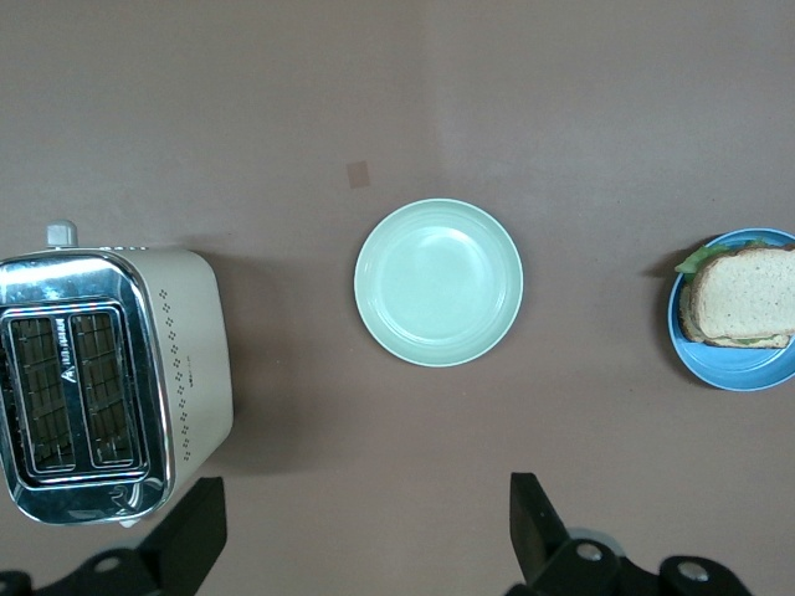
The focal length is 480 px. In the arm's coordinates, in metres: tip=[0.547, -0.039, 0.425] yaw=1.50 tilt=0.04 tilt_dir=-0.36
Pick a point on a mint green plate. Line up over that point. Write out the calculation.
Mint green plate: pixel (437, 279)
Spot straight below the gripper: (397, 310)
Gap right in the image ≈ 0.051 m
Gap up in the image ≈ 0.036 m
Image right, in the arm's axes = (cos(yaw), sin(yaw)) = (cos(1.50), sin(1.50)) = (0.071, 0.997)
Image up, in the arm's axes = (-sin(yaw), cos(yaw)) = (-0.997, 0.071)
Move = gap right × image right + gap up × image up = 0.051 × (0.071, 0.997) + 0.036 × (-0.997, 0.071) = (-0.032, 0.053) m
New position = tip + move = (0.547, -0.039) + (-0.032, 0.053) = (0.515, 0.014) m
Length of the move = √((-0.032)² + 0.053²) = 0.062 m
Lined up already (within 0.02 m)? 0.062 ≥ 0.02, so no
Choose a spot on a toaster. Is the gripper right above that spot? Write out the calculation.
Toaster: pixel (117, 381)
Spot straight below the gripper: (397, 310)
Gap right in the image ≈ -0.258 m
Gap up in the image ≈ -0.039 m
Image right, in the arm's axes = (cos(yaw), sin(yaw)) = (cos(1.50), sin(1.50)) = (0.071, 0.997)
Image up, in the arm's axes = (-sin(yaw), cos(yaw)) = (-0.997, 0.071)
Move = gap right × image right + gap up × image up = -0.258 × (0.071, 0.997) + (-0.039) × (-0.997, 0.071) = (0.021, -0.260) m
New position = tip + move = (0.547, -0.039) + (0.021, -0.260) = (0.568, -0.299) m
Length of the move = √(0.021² + (-0.260)²) = 0.261 m
Lined up (within 0.02 m)? 0.261 ≥ 0.02, so no
